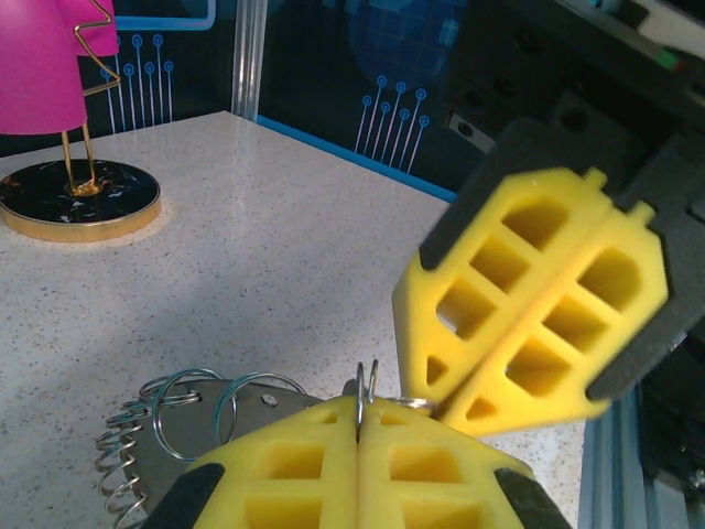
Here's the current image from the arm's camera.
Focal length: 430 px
distance from camera to the spot at pixel (31, 466), in cm? Leave out the unit.
25.0
Need depth of the spot at pixel (14, 295) from the camera. In cm, please. Leave out the unit.
35.2
The spot at pixel (267, 254) is how far from the camera, in cm? Leave out the unit.
47.3
Which sits further from the lens, the spot at pixel (290, 287) or the spot at pixel (30, 411)?
spot at pixel (290, 287)
Guess how far the spot at pixel (156, 170) is from the lens. In cm, please. Leave out the unit.
57.6
distance camera the spot at pixel (386, 250)
In cm, please. Leave out the unit.
52.9
